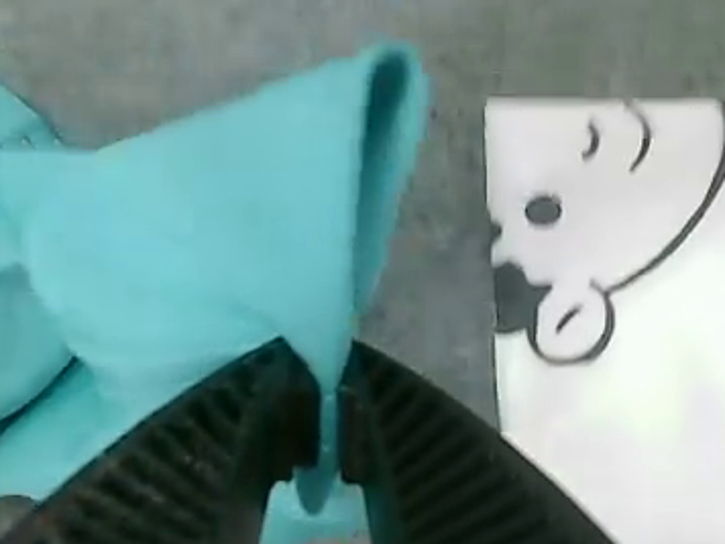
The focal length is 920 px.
Q: Given the spot at <687, 341> and the spot at <192, 422>, return the one closer to the camera.
A: the spot at <192, 422>
Q: Where along the depth axis is the white shirt at <715, 420>, counting from the camera? Roughly is fine.
A: roughly 11 inches
Q: Tell me the distance between the camera and the spot at <481, 145>. Roughly is fine.
A: roughly 11 inches
Q: Along the viewing direction, how far away is the bear sketch at <603, 237>? Roughly is fine.
A: roughly 11 inches
Q: Using depth, how far is the bear sketch at <603, 237> from the white shirt at <715, 420>? Roughly is fine.
A: roughly 3 inches
Q: Where along the depth axis is the spot at <314, 361>, counting from the camera? Roughly is fine.
A: roughly 5 inches
Q: Tell me the distance between the spot at <709, 388> and the spot at <314, 361>. Roughly is fine.
A: roughly 7 inches
